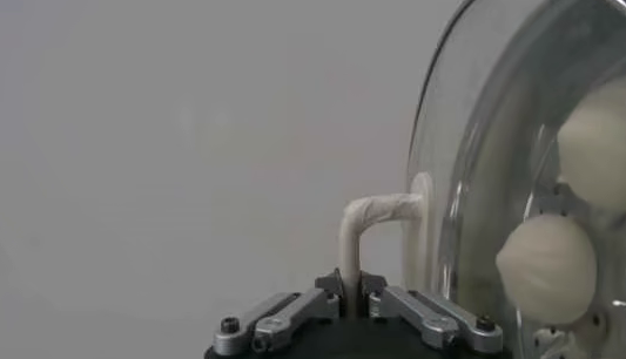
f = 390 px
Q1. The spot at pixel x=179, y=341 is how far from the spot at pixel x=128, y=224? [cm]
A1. ~17.1 cm

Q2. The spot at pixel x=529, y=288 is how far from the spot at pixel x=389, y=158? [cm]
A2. ~30.8 cm

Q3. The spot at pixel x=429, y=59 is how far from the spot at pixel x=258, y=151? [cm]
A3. ~27.1 cm

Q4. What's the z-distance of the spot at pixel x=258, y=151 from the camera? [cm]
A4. ~53.2 cm

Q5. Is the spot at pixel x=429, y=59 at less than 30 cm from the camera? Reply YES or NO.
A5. NO

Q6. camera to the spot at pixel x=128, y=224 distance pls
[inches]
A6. ~20.6 in

